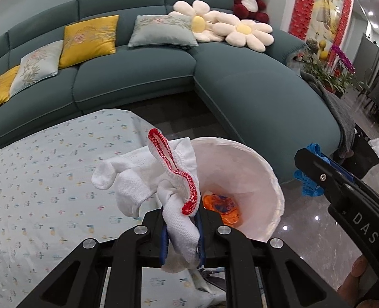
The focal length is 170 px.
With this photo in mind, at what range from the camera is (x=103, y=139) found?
39.1cm

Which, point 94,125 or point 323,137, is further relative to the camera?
point 323,137

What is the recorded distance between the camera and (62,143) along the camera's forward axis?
0.374 meters

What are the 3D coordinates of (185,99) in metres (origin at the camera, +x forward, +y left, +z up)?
(1.243, 0.029, 0.409)

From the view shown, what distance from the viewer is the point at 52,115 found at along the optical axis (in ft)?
2.232

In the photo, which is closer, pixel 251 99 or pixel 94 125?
pixel 94 125

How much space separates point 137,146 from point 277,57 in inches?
51.10

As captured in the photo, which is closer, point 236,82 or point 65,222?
point 65,222

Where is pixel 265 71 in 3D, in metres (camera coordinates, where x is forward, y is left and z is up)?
(0.787, -0.413, 0.441)

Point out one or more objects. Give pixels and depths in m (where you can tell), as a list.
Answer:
- red-stitched cuff [184, 175]: 0.099 m
- orange wrapper [221, 206]: 0.455 m
- pale blue flower-print cloth [29, 194]

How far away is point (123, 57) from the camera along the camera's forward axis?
0.800m

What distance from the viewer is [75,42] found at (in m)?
0.740

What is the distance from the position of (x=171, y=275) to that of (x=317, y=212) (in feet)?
3.243

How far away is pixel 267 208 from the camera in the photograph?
327mm

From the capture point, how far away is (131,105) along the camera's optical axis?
114.9 centimetres

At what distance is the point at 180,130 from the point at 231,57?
0.549m

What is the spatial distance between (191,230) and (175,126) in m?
1.016

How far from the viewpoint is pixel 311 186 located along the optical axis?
119 mm
